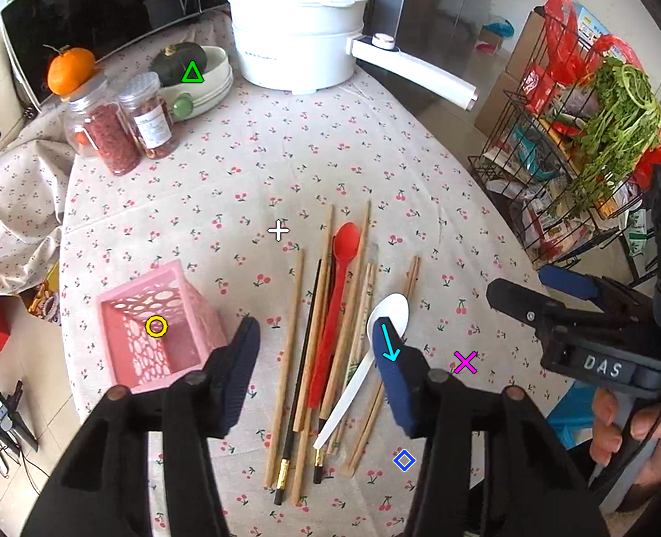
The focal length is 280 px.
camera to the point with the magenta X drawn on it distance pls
about 9.8 inches
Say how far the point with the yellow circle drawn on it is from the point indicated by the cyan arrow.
about 8.8 inches
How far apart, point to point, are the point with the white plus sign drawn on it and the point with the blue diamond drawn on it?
about 10.6 inches
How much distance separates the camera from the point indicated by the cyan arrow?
about 3.6 inches
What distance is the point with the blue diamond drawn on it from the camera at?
about 8.1 inches
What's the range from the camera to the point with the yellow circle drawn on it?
about 8.6 inches
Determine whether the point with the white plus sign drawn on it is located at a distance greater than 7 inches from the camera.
yep
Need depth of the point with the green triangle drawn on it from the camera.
about 11.6 inches
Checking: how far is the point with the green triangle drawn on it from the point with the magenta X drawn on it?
about 20.4 inches
